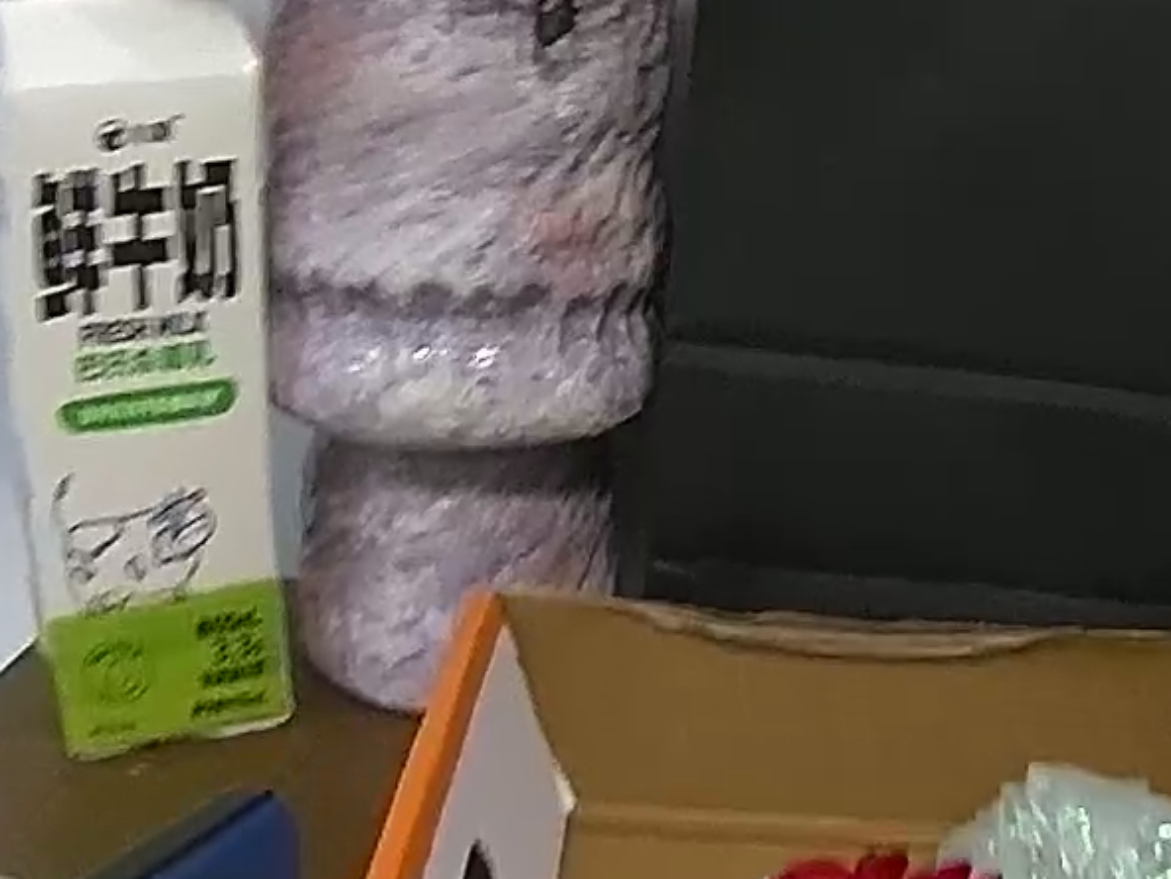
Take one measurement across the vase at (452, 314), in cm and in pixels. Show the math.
True size ≈ 11.0 cm
Edges: (270, 307), (649, 323)
Apparent size = √((649 − 270)² + (323 − 307)²) = 379 px
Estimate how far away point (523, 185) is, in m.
0.39
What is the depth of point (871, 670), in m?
0.38
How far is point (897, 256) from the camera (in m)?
0.40
